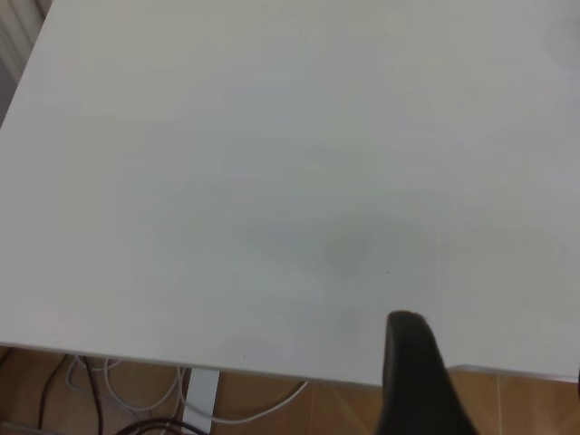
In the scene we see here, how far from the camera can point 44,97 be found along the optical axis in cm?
56.2

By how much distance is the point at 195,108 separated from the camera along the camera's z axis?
56.3 cm

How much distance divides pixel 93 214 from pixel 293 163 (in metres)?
0.19

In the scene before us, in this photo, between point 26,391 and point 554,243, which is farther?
point 26,391

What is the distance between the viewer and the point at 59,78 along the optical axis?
57.3cm

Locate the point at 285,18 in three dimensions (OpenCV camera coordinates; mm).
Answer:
(-11, -228, 618)

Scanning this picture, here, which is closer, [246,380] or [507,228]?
[507,228]

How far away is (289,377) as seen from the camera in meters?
0.46

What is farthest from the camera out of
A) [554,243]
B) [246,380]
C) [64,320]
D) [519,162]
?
[246,380]

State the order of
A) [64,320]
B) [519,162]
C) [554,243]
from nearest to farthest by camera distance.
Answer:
[64,320] < [554,243] < [519,162]

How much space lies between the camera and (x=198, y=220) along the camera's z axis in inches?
20.10

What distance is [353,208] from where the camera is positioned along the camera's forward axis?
52.1cm

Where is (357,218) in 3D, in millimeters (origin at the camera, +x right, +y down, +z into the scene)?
(57, -5, 517)

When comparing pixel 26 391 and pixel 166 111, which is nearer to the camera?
pixel 166 111

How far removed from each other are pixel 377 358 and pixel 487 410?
3.545ft

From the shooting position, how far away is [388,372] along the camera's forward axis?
9.8 centimetres

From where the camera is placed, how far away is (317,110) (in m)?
0.57

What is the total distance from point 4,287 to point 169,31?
1.027 ft

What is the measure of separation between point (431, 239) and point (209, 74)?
0.28 m

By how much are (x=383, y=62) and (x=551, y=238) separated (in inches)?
9.78

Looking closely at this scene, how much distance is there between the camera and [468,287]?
1.614ft

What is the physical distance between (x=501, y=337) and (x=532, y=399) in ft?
3.55

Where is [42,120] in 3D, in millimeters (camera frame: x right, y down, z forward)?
(-249, -102, 551)
